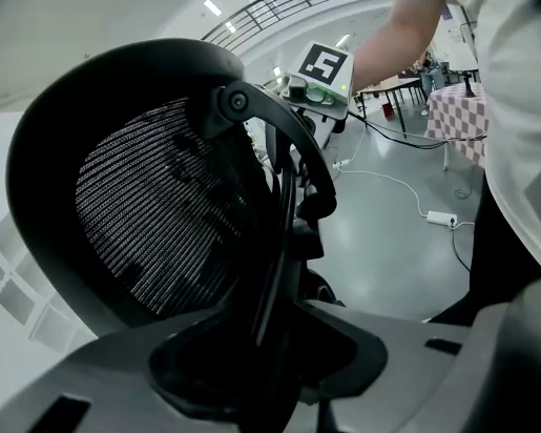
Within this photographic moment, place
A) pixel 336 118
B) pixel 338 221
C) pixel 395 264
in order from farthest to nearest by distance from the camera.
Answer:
pixel 338 221 → pixel 395 264 → pixel 336 118

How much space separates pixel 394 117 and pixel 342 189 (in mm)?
2250

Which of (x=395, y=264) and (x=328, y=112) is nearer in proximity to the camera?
(x=328, y=112)

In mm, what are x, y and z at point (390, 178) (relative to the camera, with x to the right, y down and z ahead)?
(1228, -392, 1399)

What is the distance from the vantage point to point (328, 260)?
1.172 metres

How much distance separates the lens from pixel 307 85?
0.657ft

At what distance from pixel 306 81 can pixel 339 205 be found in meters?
1.486

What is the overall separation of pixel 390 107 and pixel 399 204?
2.602 meters

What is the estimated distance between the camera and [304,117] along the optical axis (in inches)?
9.04

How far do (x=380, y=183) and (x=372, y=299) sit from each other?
115.9 cm

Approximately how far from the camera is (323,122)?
8.83 inches

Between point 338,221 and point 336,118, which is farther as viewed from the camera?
point 338,221

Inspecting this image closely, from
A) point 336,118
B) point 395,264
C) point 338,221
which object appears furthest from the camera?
point 338,221

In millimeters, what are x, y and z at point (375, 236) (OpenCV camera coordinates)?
(792, 152, 1077)

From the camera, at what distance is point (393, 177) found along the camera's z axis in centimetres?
138.2

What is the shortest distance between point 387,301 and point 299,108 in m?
1.044

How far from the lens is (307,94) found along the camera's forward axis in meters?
0.211

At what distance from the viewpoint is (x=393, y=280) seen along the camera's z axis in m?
0.799

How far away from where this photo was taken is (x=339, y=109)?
0.212 metres

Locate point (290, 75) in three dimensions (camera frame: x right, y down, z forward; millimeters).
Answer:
(33, -217, 196)

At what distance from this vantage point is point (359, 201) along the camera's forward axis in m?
1.424

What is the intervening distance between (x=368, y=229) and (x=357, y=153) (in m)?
1.427
